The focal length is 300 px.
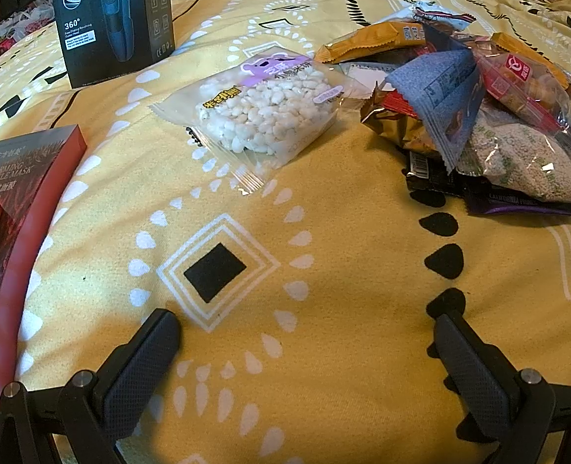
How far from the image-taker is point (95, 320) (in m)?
0.09

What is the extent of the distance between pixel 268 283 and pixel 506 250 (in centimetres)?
10.2

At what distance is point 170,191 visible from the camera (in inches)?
5.01

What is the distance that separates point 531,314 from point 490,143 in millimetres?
77

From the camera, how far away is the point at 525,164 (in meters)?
0.11

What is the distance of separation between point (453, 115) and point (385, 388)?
0.10m

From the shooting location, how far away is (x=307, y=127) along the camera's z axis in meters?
0.14

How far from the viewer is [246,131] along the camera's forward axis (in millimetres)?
131

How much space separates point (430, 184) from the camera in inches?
5.10

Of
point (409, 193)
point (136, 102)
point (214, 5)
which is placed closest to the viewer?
point (409, 193)

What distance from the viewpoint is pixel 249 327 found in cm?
9.5

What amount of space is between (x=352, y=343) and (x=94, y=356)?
0.09 metres

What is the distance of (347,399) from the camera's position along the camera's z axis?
79 millimetres

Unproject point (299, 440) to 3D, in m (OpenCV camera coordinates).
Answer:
(0.003, 0.060, 0.073)

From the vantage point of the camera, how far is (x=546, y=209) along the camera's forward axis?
4.26 inches

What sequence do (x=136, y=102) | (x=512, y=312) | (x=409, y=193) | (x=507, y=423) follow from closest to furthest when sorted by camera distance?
(x=507, y=423)
(x=512, y=312)
(x=409, y=193)
(x=136, y=102)

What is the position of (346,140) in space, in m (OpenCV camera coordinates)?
(0.031, -0.047, 0.148)

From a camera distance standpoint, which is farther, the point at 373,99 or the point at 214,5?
the point at 214,5

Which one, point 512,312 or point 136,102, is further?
point 136,102

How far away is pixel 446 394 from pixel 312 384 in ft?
0.14

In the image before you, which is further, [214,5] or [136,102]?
[214,5]

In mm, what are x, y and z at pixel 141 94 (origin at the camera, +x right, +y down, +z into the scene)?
(-103, -95, 181)

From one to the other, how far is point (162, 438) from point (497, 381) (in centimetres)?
9.7
